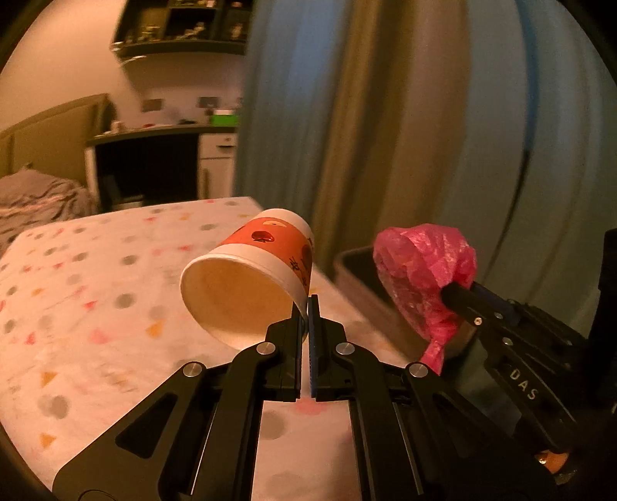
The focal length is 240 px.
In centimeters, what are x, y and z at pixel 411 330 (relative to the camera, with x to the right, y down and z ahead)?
(12.5, 10.0, 24.7)

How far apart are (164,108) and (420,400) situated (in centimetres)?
202.1

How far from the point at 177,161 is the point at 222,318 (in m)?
1.45

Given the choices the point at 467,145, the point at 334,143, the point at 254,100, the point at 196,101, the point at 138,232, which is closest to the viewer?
the point at 467,145

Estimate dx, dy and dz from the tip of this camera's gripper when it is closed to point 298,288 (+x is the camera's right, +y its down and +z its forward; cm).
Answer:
(-0.3, -1.4, -1.9)

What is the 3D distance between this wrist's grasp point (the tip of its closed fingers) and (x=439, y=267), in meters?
0.10

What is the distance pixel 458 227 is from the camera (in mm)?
390

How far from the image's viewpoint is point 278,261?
0.11m

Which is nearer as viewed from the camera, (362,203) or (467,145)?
(467,145)

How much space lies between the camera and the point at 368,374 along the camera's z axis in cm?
6.8

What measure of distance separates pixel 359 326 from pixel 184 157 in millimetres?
1399

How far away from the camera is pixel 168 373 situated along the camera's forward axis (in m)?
0.19

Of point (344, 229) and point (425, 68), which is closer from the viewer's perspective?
point (425, 68)

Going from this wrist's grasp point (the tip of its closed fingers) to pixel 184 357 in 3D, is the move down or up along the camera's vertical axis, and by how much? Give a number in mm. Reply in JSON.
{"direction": "down", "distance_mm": 88}

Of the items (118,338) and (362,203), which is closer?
(118,338)

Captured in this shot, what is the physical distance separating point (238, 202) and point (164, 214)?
0.21 meters

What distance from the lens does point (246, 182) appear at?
1.14 m

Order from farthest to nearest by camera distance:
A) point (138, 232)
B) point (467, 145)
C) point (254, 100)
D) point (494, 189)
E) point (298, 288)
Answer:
point (254, 100)
point (138, 232)
point (467, 145)
point (494, 189)
point (298, 288)

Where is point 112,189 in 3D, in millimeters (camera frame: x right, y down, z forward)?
(-1302, -382, 1151)

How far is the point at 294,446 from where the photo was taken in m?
0.15

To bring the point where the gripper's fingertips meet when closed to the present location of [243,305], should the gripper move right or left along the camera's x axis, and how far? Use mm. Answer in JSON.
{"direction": "left", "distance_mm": 39}

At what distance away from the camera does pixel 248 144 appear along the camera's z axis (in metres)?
1.08

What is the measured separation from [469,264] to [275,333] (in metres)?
0.14

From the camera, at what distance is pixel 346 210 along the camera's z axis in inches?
21.52

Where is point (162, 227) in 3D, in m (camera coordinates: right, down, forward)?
(-0.309, -0.039, 0.437)

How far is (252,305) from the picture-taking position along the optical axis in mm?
140

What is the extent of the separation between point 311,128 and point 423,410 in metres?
0.64
